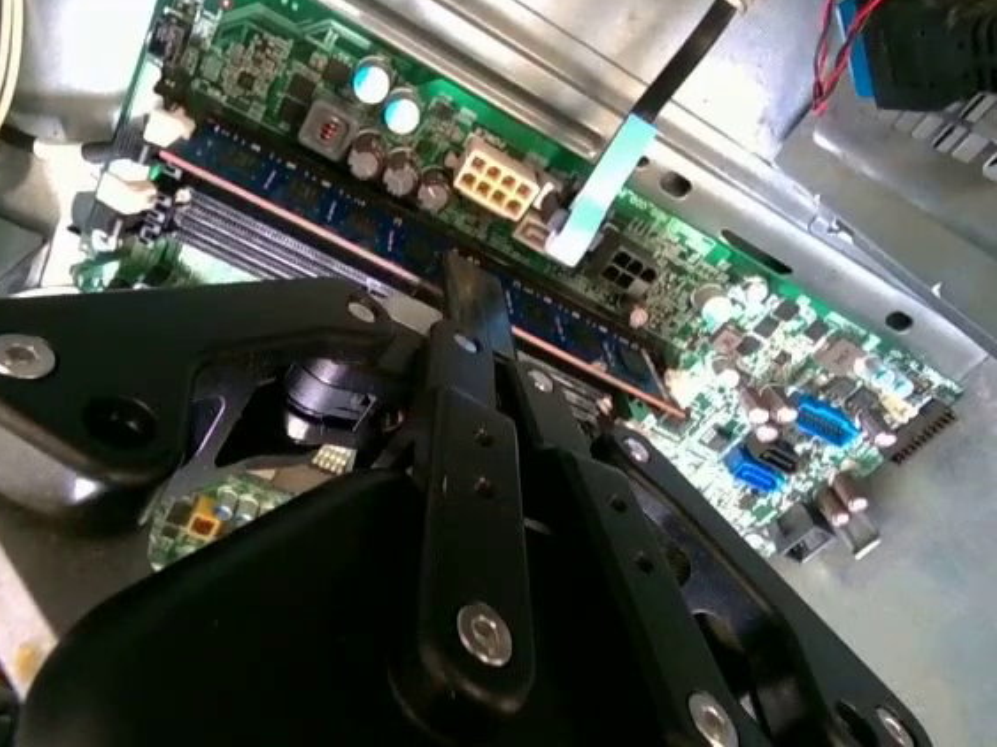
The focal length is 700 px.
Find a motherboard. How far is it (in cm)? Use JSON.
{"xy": [317, 153], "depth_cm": 17.0}
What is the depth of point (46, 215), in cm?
19.2
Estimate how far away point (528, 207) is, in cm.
17.2
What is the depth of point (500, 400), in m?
0.12
